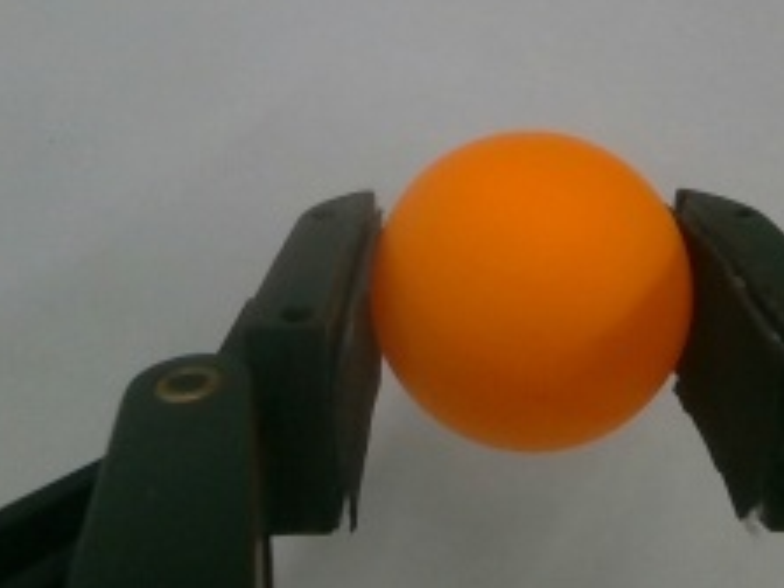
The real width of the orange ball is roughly 3.6 centimetres.
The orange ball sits 7.4 centimetres from the camera.
